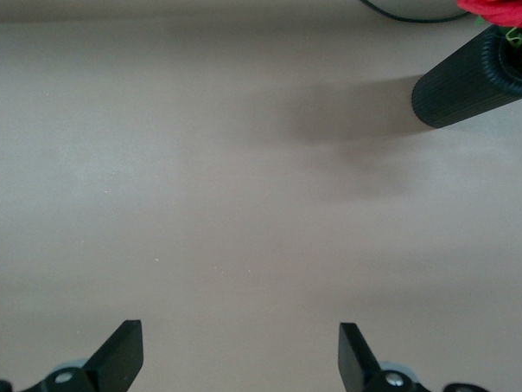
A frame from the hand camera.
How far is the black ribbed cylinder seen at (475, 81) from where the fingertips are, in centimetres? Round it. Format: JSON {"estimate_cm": 42}
